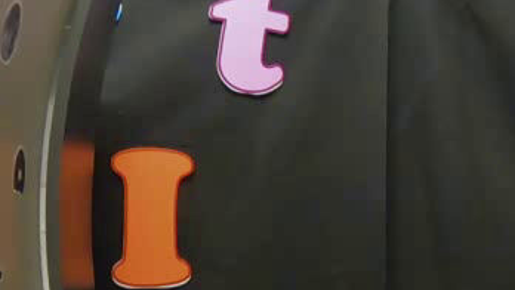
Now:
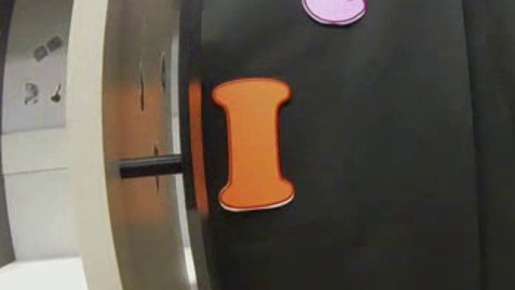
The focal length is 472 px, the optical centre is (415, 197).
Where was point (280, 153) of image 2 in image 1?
[178, 230]
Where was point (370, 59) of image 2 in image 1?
[283, 136]
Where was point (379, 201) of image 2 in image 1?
[280, 288]
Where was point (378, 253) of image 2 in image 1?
out of view
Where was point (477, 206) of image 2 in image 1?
out of view
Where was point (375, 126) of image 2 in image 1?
[280, 207]
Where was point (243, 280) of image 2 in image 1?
out of view
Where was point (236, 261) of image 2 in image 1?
out of view
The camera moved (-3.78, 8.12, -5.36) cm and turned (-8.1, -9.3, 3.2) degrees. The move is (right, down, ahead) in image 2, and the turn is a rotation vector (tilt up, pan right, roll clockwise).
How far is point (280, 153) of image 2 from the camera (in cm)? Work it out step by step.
Match in image 1: (178, 230)
Lens distortion: too large to triangulate
Estimated depth ~ 98.6 cm
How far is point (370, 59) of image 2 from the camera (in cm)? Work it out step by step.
Match in image 1: (283, 136)
Lens distortion: too large to triangulate
Estimated depth ~ 110.4 cm
